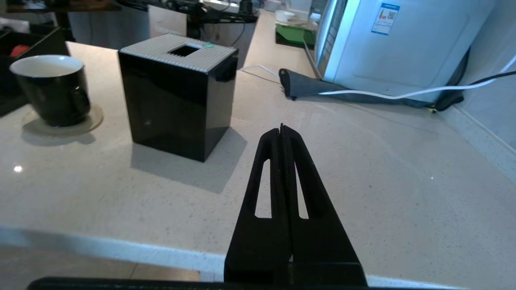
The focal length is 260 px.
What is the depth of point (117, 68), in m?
0.628
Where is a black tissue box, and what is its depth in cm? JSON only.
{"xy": [177, 93], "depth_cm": 35.3}
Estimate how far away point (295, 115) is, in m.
0.581
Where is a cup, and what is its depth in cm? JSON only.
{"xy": [50, 89], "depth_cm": 37.9}
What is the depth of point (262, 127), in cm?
52.4
